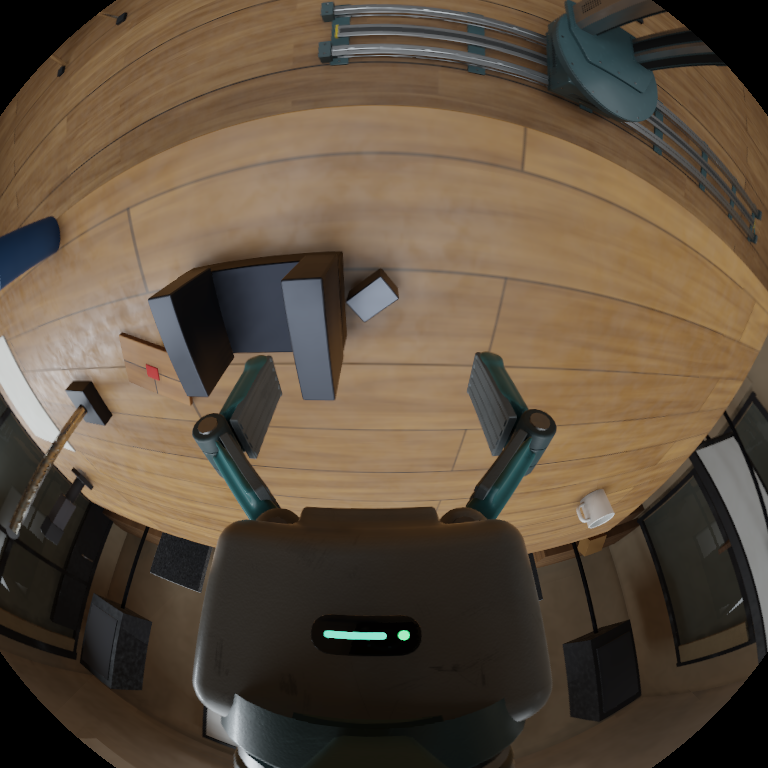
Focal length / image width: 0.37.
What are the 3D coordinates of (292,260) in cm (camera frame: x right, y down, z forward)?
(-8.4, -11.3, 23.2)

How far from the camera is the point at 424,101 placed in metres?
0.576

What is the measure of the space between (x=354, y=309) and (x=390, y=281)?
0.150ft

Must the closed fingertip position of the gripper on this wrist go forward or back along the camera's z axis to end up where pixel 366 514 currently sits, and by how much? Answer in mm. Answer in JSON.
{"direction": "back", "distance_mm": 77}

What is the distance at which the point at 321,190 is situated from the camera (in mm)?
217

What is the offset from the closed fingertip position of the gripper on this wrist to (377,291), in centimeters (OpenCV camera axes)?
(-0.1, -8.1, 11.9)

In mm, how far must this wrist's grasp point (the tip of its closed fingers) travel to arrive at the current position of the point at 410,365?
215

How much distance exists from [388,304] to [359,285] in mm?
37

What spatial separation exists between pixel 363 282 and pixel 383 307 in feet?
0.111

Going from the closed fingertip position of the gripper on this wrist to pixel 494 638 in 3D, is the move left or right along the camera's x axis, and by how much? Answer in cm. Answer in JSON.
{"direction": "right", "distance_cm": 2.5}

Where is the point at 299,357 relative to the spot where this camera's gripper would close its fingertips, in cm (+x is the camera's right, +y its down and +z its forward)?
(-6.1, -1.5, 7.7)

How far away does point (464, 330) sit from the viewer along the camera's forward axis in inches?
12.41

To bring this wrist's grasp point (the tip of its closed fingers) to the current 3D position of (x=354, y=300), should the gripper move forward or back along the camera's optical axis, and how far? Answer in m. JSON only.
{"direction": "forward", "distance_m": 0.125}

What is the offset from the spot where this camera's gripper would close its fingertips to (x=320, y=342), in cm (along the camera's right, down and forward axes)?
(-4.2, -2.5, 6.8)

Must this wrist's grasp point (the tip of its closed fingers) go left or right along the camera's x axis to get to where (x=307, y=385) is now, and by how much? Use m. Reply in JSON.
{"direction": "left", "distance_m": 0.059}

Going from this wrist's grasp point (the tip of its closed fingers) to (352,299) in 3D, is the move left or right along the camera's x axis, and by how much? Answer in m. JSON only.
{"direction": "left", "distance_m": 0.025}

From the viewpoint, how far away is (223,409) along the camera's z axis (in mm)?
98

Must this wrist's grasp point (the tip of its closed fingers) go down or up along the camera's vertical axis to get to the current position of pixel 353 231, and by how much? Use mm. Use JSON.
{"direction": "up", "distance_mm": 142}

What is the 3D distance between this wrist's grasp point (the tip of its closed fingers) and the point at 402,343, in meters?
0.197

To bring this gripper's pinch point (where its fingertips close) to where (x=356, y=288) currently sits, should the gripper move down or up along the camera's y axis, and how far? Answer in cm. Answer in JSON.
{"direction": "up", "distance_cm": 9.0}
